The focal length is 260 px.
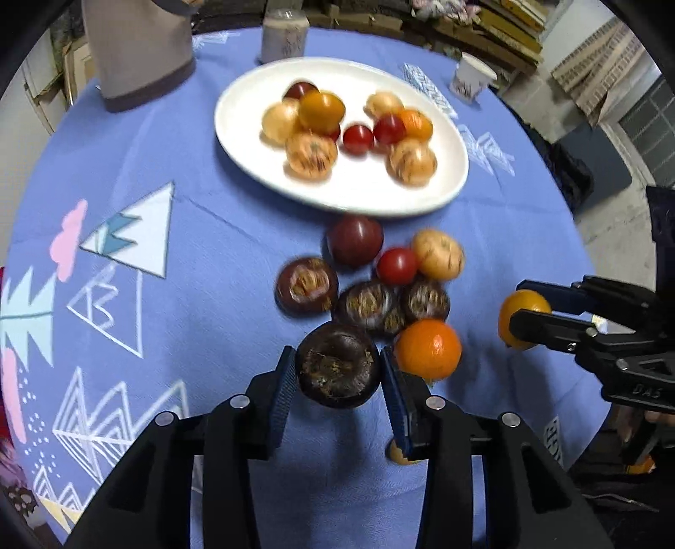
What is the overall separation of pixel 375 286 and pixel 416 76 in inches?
16.73

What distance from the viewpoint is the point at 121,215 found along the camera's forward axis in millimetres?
165

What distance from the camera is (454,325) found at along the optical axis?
0.20 m

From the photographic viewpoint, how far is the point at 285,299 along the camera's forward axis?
0.531 feet

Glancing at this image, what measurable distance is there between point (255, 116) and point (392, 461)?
1.081 ft

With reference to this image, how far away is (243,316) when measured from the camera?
0.552ft

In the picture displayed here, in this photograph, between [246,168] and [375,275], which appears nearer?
[246,168]

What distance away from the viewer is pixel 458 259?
0.18 m

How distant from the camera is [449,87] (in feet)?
1.14

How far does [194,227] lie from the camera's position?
0.584ft

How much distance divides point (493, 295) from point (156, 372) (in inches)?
11.60

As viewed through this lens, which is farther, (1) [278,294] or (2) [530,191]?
(2) [530,191]

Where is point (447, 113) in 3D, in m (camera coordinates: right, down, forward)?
(0.168, -0.268, 0.309)

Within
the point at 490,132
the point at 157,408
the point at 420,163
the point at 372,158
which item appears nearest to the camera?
the point at 157,408

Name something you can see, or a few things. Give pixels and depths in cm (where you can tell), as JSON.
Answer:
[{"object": "pale striped fruit", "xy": [438, 254], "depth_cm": 17.8}, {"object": "paper cup", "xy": [472, 78]}, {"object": "can", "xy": [283, 36]}, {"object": "dark mangosteen", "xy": [337, 367], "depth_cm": 10.9}, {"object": "white plate", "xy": [359, 190], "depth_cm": 21.0}, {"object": "red tomato", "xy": [396, 265], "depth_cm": 17.7}]

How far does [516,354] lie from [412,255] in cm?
15.4

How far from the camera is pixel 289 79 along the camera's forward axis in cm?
23.2

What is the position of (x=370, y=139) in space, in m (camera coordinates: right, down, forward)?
(0.028, -0.133, 0.206)
